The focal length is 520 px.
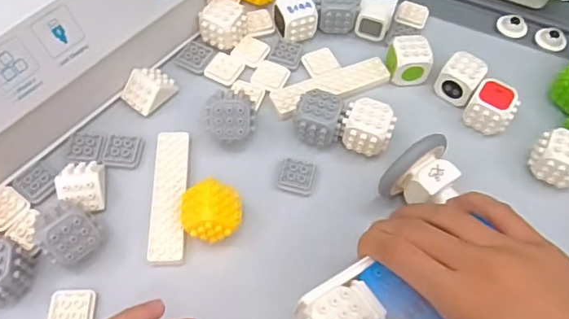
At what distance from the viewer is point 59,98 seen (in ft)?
1.201

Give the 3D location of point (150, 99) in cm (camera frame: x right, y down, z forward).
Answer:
(-10.5, -4.7, 40.6)

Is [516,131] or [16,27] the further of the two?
[516,131]

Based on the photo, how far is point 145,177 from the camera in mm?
384

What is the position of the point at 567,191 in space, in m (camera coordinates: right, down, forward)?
(0.213, 0.024, 0.397)

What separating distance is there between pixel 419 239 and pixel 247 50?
0.238 meters

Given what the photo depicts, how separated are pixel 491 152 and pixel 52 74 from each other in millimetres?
334

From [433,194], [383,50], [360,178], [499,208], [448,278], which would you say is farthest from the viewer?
[383,50]

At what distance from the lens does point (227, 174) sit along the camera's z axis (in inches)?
15.44

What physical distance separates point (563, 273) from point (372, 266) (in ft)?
0.315

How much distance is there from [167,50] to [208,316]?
0.224m

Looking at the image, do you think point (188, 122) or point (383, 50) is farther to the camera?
point (383, 50)

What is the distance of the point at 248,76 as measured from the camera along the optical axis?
0.437 m

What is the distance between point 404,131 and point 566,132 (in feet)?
0.381

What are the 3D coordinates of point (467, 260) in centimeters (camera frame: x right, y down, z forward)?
(9.3, 5.2, 26.7)

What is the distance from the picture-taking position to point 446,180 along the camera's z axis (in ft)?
1.147

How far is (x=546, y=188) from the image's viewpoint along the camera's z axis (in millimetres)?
399

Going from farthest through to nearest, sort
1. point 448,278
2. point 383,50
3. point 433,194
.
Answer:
1. point 383,50
2. point 433,194
3. point 448,278

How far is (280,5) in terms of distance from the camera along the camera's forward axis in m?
0.445

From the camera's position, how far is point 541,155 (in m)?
0.385

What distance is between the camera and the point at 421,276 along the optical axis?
0.275m

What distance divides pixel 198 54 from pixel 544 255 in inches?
11.99
